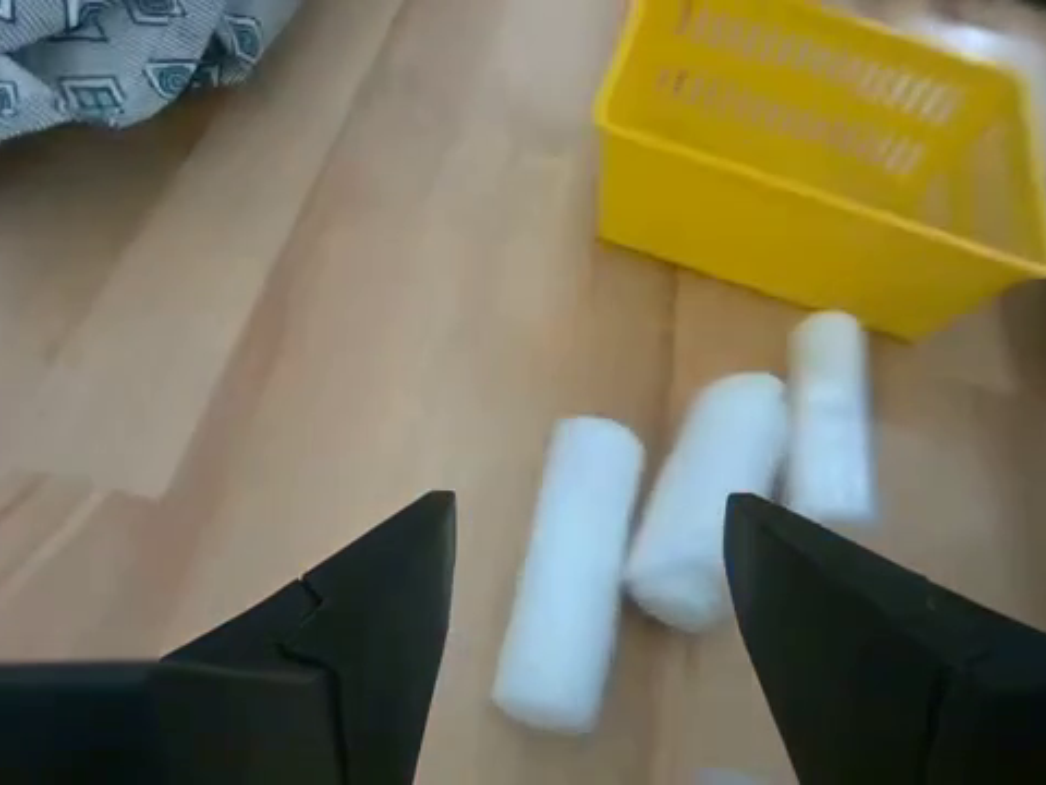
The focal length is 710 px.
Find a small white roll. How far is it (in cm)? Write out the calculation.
Position in the image: (565, 624)
Edges: (539, 726), (610, 422)
Size in pixels = √((610 - 539)² + (726 - 422)²) = 312 px
True size ≈ 8.1 cm
Depth = focal length · true size / size in pixels = 710 · 8.1 / 312 = 18.4 cm
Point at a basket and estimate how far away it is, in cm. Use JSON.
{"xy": [826, 173], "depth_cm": 30.1}
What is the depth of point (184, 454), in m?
0.198
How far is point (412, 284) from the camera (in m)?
0.241
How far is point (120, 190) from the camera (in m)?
0.240
